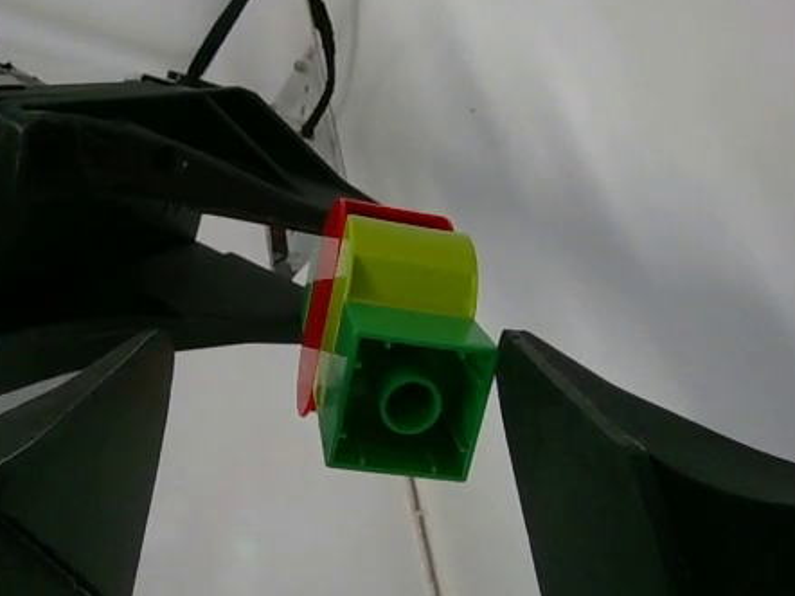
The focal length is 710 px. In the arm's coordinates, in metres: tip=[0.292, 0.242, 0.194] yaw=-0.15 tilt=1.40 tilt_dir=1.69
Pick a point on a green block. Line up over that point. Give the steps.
Green block: pixel (401, 402)
Where the gripper would land: (349, 350)
Error right in the picture ≈ 0.001 m
Error up in the picture ≈ -0.010 m
Picture right, in the arm's axes = (cos(yaw), sin(yaw)) = (cos(-0.15), sin(-0.15)) = (0.989, -0.149)
Picture up, in the arm's axes = (-sin(yaw), cos(yaw)) = (0.149, 0.989)
Move = error right × picture right + error up × picture up = 0.001 × (0.989, -0.149) + (-0.010) × (0.149, 0.989) = (-0.001, -0.010) m
Target = tip + move = (0.292, 0.242) + (-0.001, -0.010) = (0.291, 0.232) m
Distance to move = √((-0.001)² + (-0.010)²) = 0.010 m
Lined up already (within 0.02 m)? 0.010 < 0.02, so yes
